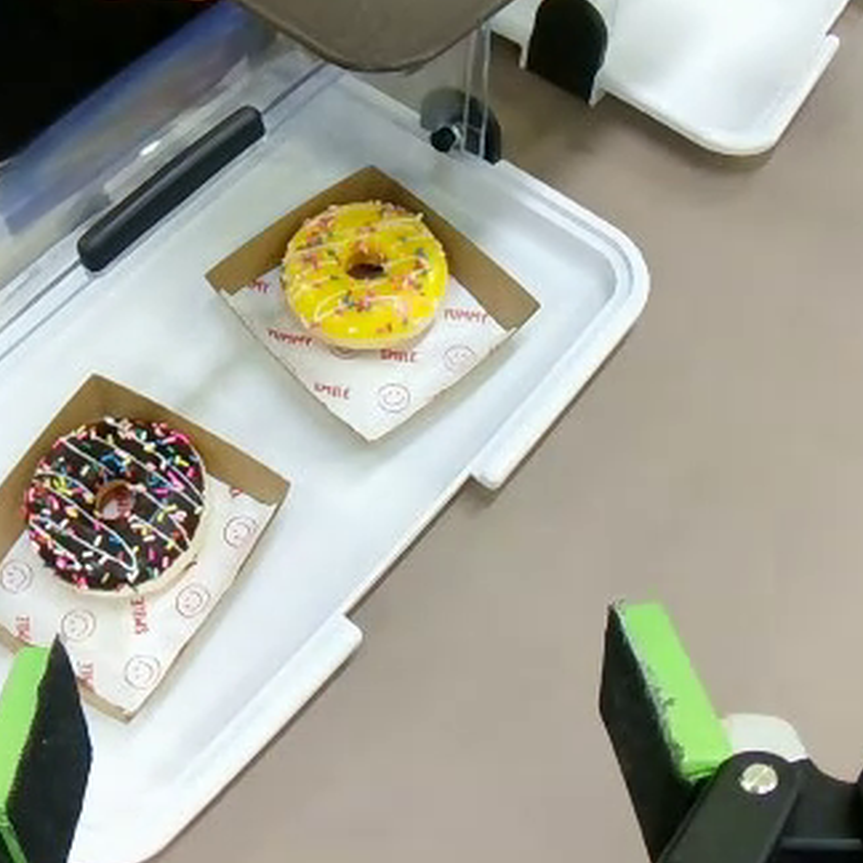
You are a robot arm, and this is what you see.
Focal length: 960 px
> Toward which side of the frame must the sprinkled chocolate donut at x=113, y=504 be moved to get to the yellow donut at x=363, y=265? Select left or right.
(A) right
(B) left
(A)
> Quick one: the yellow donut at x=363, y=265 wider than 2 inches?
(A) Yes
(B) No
(A)
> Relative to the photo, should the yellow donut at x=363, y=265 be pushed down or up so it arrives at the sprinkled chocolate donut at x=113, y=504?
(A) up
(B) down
(B)
